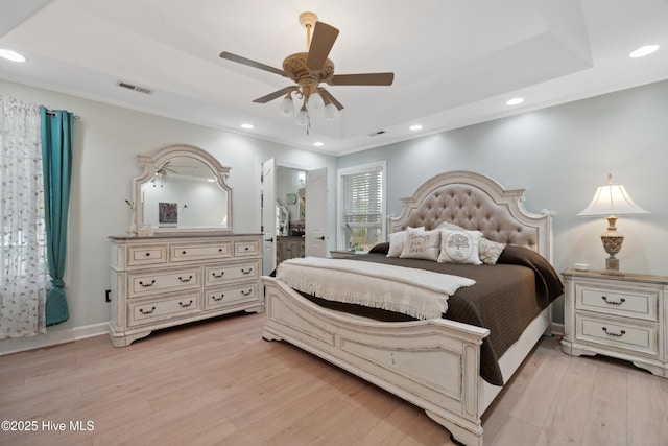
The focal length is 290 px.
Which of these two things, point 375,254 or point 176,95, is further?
point 375,254

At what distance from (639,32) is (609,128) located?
1.02m

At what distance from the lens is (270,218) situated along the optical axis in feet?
13.3

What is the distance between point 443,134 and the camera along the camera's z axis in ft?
13.0

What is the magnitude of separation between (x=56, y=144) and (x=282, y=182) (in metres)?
3.86

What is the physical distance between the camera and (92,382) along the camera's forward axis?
211 centimetres

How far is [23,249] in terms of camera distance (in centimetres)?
260

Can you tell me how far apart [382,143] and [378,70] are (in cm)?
187

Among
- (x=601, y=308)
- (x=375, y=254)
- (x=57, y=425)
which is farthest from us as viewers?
(x=375, y=254)

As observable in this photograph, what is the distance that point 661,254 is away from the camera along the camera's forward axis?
8.36 feet

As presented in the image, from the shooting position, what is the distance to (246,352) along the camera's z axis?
8.50 ft

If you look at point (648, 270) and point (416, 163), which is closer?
point (648, 270)

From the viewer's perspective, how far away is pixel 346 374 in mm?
2209

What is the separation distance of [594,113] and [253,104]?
355 centimetres

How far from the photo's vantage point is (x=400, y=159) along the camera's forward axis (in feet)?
14.6

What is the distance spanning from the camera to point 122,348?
2.71 m

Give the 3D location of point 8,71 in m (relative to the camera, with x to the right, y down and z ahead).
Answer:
(-2.81, -1.31, 2.51)

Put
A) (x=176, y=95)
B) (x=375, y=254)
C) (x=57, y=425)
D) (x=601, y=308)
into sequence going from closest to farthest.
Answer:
(x=57, y=425) < (x=601, y=308) < (x=176, y=95) < (x=375, y=254)

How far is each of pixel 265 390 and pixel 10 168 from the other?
293cm

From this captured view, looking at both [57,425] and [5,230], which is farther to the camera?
[5,230]

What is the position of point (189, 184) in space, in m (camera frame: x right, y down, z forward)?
(-1.80, -0.48, 3.60)

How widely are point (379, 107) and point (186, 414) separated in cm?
361

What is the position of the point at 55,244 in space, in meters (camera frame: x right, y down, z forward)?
(-2.61, 0.21, 2.72)
